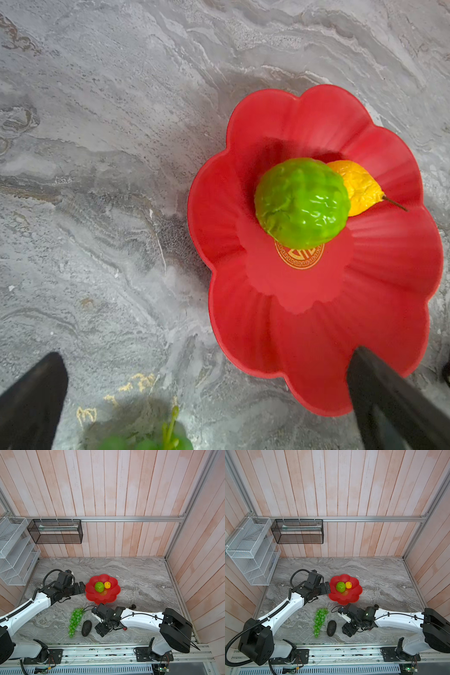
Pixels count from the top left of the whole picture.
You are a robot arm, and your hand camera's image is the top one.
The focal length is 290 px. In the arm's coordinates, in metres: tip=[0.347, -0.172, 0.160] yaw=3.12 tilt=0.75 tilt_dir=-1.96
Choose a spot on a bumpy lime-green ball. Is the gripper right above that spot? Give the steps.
Bumpy lime-green ball: at (301, 203)
Going straight down, the gripper lands at: (143, 311)
Gap right in the image: about 0.105 m
Gap up in the image: about 0.076 m
Image right, in the arm's axes = (cos(yaw), sin(yaw)) = (cos(3.12), sin(3.12)) = (-1.000, 0.022)
Image up, in the arm's axes = (-sin(yaw), cos(yaw)) = (-0.022, -1.000)
Move = gap right * image right + gap up * image up = 0.105 * (-1.000, 0.022) + 0.076 * (-0.022, -1.000) = (-0.107, -0.074) m
Goal = tip + move = (0.347, -0.172) + (-0.107, -0.074) = (0.240, -0.246) m
Length of the move = sqrt((-0.107)^2 + (-0.074)^2) = 0.130 m
Lined up (within 0.02 m)? 0.130 >= 0.02, so no
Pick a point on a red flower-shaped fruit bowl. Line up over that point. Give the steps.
Red flower-shaped fruit bowl: at (315, 359)
Going straight down, the gripper lands at: (143, 311)
Gap right in the image: about 0.144 m
Gap up in the image: about -0.040 m
Image right, in the arm's axes = (cos(yaw), sin(yaw)) = (cos(3.12), sin(3.12)) = (-1.000, 0.022)
Image up, in the arm's axes = (-sin(yaw), cos(yaw)) = (-0.022, -1.000)
Move = gap right * image right + gap up * image up = 0.144 * (-1.000, 0.022) + (-0.040) * (-0.022, -1.000) = (-0.143, 0.043) m
Goal = tip + move = (0.347, -0.172) + (-0.143, 0.043) = (0.204, -0.129) m
Length of the move = sqrt((-0.143)^2 + 0.043^2) = 0.149 m
Lined up before the move (within 0.02 m)? 0.149 >= 0.02, so no
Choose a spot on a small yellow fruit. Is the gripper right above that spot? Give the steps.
Small yellow fruit: at (359, 185)
Going straight down, the gripper lands at: (143, 311)
Gap right in the image: about 0.177 m
Gap up in the image: about 0.099 m
Image right, in the arm's axes = (cos(yaw), sin(yaw)) = (cos(3.12), sin(3.12)) = (-1.000, 0.022)
Image up, in the arm's axes = (-sin(yaw), cos(yaw)) = (-0.022, -1.000)
Move = gap right * image right + gap up * image up = 0.177 * (-1.000, 0.022) + 0.099 * (-0.022, -1.000) = (-0.179, -0.095) m
Goal = tip + move = (0.347, -0.172) + (-0.179, -0.095) = (0.168, -0.267) m
Length of the move = sqrt((-0.179)^2 + (-0.095)^2) = 0.203 m
Lined up (within 0.02 m)? 0.203 >= 0.02, so no
